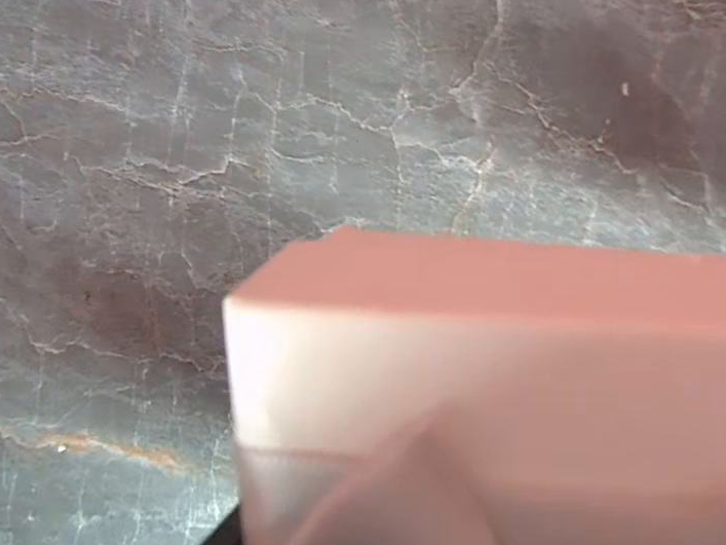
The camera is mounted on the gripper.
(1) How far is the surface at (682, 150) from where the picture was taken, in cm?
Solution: 19.6 cm
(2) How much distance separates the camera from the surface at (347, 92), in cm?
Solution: 23.2 cm
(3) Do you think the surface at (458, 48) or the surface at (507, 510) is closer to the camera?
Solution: the surface at (507, 510)
